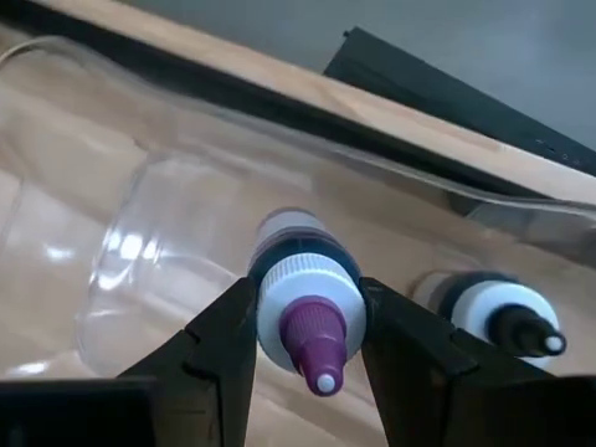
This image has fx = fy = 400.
- depth of the point at (554, 99)
- roughly 40 inches
- Which is nearer to the camera, would you say: the point at (155, 25) or the purple-tipped bottle at (302, 303)?
- the purple-tipped bottle at (302, 303)
- Does the camera see the point at (185, 186) at a greater distance than the point at (324, 271)?
- yes
- Seen from the camera, which is farther off, the point at (201, 265) or the point at (397, 39)?
- the point at (397, 39)
- Depth reading at the point at (437, 40)?
- roughly 42 inches
